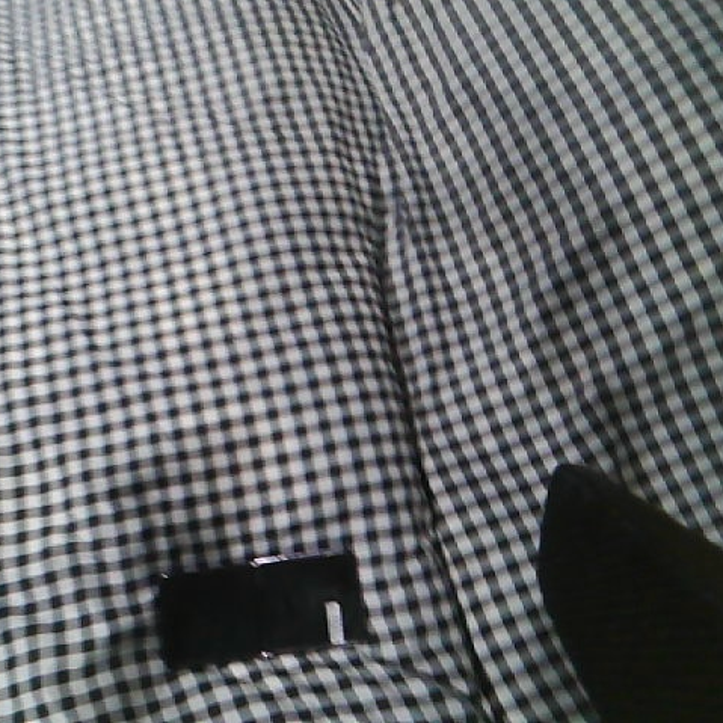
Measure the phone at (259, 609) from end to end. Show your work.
Actual size ≈ 16.1 cm
Edge pixels: (154, 627), (361, 592)
Size in pixels = √((361 − 154)² + (627 − 592)²) = 210 px
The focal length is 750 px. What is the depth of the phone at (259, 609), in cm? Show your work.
Depth = focal length × actual size / size in pixels = 750 × 16.1 / 210 = 57.5 cm
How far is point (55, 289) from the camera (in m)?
0.70
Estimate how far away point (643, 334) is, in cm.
62.2
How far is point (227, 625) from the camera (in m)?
0.58
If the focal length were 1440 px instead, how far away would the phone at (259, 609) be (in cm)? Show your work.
Depth = focal length × actual size / size in pixels = 1440 × 16.1 / 210 = 110.4 cm
